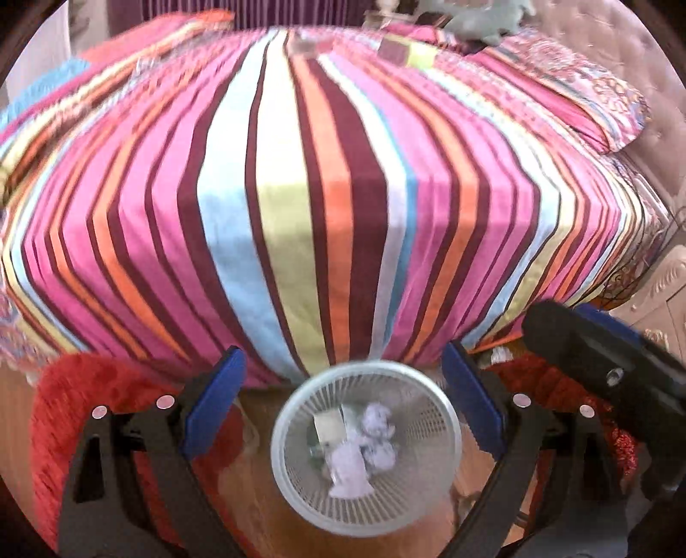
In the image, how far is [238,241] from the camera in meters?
0.153

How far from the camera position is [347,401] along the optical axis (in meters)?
0.452

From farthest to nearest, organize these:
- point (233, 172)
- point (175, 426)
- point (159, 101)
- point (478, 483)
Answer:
point (478, 483) → point (159, 101) → point (233, 172) → point (175, 426)

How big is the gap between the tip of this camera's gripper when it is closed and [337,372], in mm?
208

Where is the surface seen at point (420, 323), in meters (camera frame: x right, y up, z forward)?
(0.081, -0.046, 0.264)

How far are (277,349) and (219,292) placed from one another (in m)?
0.096

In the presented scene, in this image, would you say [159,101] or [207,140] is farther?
[159,101]

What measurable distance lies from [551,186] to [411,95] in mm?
169

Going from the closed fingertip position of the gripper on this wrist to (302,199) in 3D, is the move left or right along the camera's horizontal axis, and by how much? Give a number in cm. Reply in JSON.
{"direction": "left", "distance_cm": 2.3}

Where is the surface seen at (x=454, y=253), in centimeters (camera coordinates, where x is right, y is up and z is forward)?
(8.8, 2.1, 19.5)

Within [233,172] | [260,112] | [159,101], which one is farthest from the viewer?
[159,101]

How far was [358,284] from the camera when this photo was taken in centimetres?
20.2

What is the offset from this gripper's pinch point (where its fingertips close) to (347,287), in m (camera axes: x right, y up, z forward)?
(0.004, 0.029, 0.072)

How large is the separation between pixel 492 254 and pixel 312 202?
0.160 metres

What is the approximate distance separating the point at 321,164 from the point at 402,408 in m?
0.393

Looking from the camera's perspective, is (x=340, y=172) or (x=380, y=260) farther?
(x=380, y=260)

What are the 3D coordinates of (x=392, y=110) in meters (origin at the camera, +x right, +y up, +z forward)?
(0.042, 0.144, 0.188)

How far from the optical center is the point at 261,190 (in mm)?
142

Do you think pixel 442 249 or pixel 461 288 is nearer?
pixel 442 249

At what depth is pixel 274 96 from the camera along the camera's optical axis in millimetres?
189

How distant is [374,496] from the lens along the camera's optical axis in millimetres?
308

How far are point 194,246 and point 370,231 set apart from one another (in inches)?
4.47

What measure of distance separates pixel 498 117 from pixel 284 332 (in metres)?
0.347

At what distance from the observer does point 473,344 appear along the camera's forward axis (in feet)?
1.232

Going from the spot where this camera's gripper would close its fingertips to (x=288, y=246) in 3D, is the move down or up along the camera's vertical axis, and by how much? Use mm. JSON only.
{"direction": "up", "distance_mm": 56}

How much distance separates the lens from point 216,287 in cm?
17.4

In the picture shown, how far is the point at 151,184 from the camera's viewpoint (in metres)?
0.132
